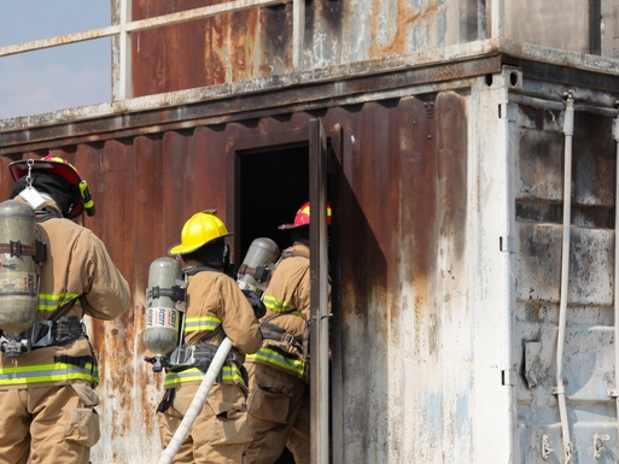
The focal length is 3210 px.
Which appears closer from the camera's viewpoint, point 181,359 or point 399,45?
point 181,359

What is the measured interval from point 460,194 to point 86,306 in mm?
4220

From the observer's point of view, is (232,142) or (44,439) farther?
(232,142)

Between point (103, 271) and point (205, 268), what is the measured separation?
3809mm

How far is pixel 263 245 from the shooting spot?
20.5m

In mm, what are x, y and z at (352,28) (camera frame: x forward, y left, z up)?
(25758, -348, 1635)

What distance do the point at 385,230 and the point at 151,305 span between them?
6.45ft

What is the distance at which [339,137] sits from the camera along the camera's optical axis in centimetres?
2039

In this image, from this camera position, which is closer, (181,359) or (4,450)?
(4,450)

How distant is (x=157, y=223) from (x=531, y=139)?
4.07m

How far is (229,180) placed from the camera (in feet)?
69.7

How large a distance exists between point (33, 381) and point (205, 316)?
397cm

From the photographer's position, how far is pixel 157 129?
22.5 metres

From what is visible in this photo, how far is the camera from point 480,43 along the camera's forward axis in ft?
61.8

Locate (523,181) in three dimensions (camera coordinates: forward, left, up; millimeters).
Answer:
(18994, -1262, 299)

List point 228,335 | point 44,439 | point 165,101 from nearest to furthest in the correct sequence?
point 44,439
point 228,335
point 165,101

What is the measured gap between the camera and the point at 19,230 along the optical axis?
1470 centimetres

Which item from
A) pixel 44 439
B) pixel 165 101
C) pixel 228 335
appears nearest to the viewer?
pixel 44 439

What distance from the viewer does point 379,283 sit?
19.9 m

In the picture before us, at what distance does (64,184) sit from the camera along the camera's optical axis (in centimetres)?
1592

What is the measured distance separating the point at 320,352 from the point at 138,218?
3318mm

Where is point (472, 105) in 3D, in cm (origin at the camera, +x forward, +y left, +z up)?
(1907, -97, 75)

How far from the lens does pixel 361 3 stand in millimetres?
25681
